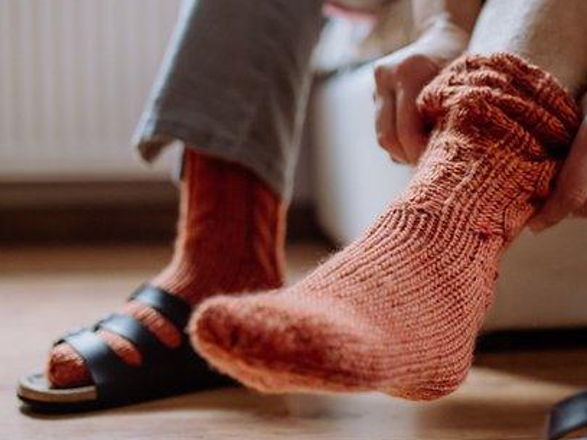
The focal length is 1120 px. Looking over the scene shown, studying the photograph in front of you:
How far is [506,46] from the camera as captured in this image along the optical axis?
65 centimetres

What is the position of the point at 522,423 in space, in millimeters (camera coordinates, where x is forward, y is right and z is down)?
(761, 157, 140)

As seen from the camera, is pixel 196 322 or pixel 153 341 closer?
pixel 196 322

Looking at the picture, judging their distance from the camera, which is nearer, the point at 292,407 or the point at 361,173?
the point at 292,407

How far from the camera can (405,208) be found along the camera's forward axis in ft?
1.96

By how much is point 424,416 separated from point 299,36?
32 cm

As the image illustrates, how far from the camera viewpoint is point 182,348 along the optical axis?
0.85 meters

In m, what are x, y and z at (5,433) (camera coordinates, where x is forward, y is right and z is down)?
(0.76, -0.19, 0.14)

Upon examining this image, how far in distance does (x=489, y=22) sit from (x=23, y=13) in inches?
48.4

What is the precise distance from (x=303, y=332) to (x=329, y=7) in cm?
69

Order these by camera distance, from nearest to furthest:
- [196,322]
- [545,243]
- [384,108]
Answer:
1. [196,322]
2. [384,108]
3. [545,243]

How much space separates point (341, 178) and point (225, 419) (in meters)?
0.77

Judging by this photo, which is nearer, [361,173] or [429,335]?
[429,335]

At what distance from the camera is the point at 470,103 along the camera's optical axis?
0.60 m

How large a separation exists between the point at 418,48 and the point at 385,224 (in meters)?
0.16

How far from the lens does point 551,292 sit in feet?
3.31

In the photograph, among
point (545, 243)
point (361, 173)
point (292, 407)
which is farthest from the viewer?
point (361, 173)

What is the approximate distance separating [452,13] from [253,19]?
181mm

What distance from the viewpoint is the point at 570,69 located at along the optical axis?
66 centimetres

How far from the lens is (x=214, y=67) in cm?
86

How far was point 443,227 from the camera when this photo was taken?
0.59m

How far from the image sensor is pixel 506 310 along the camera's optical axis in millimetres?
1006

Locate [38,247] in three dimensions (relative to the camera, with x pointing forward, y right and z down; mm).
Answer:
(1821, -401, 43)
